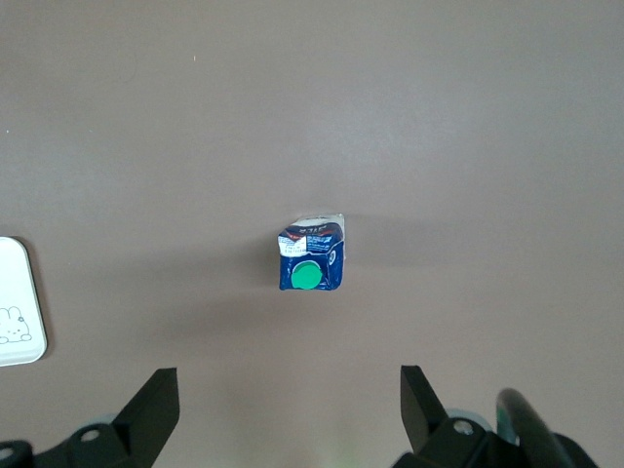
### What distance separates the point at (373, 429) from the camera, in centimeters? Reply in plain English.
The point at (373, 429) sits 67.3 centimeters from the camera.

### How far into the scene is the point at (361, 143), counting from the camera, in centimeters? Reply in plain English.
Looking through the camera, the point at (361, 143) is about 60.3 centimeters away.

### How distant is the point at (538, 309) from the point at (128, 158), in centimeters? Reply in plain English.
The point at (128, 158) and the point at (538, 309) sit about 73.0 centimeters from each other.

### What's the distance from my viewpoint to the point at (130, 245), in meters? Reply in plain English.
The camera is separated from the point at (130, 245) by 0.630 meters.

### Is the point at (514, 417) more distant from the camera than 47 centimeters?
No.

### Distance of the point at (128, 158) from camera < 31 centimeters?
No.

